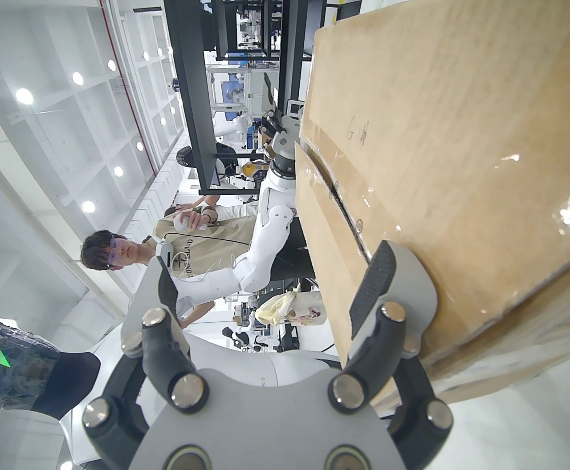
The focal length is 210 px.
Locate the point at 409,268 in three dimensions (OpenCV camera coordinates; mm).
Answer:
(54, 14, 87)

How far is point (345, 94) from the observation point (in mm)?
176

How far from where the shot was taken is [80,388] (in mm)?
385

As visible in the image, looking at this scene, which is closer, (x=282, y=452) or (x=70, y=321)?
(x=282, y=452)

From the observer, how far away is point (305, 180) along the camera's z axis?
29.6 cm

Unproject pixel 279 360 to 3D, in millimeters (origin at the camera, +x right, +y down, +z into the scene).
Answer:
(5, 335, 565)

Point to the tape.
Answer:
(369, 206)

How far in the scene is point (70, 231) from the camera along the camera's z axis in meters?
2.926

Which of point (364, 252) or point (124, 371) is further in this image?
point (364, 252)

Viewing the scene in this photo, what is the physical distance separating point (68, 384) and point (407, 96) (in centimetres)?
65.7

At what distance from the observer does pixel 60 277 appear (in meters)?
3.040

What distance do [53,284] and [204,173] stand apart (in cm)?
374.7

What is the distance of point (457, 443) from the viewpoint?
0.800 ft

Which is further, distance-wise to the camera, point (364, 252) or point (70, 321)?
point (70, 321)

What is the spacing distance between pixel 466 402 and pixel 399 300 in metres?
0.303

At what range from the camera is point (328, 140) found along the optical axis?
0.218 metres

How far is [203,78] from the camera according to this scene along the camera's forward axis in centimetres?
78.1

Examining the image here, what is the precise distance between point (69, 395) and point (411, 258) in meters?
0.613
